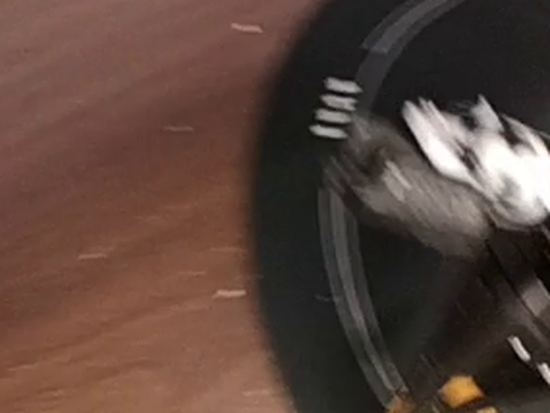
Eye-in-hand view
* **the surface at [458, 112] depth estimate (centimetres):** 38.3
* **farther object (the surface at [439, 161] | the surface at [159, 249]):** surface at [159, 249]
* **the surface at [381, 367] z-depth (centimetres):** 31.9
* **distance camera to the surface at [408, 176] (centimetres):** 19.3
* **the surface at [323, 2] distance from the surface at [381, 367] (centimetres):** 22.3
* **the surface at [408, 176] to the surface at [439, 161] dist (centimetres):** 1.4
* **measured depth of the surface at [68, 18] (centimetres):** 35.5
